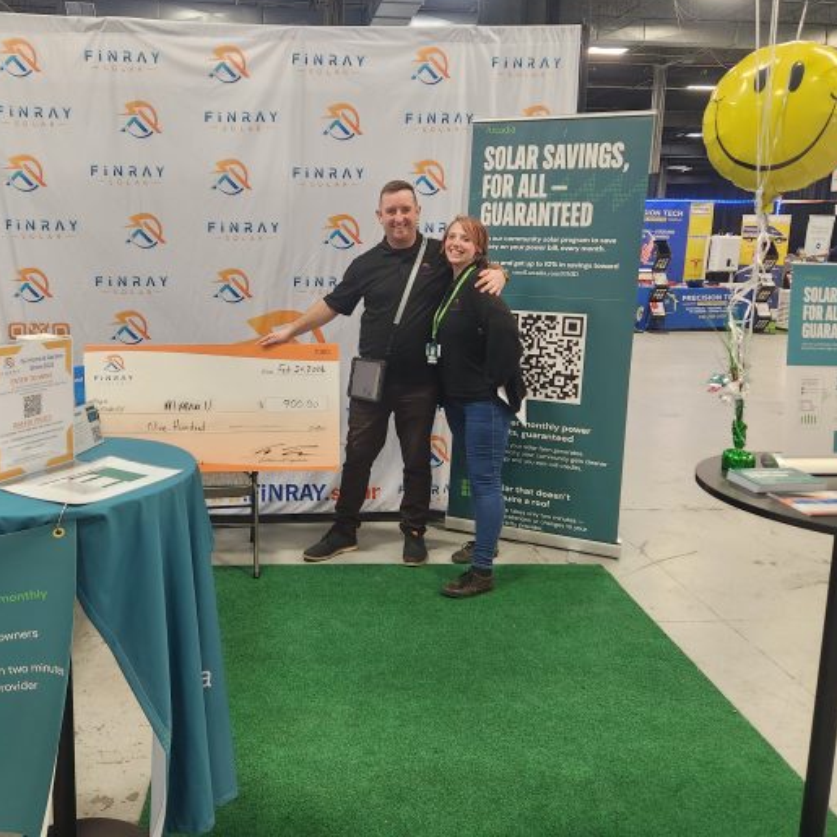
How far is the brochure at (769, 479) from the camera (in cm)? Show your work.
Edge pixels: (728, 480), (823, 480)
Real size ≈ 20.1 cm
Apparent size = 823 - 728 = 95 px
Focal length ≈ 790 px
Distance from the camera = focal length · real size / apparent size = 790 · 20.1 / 95 = 167.1 cm
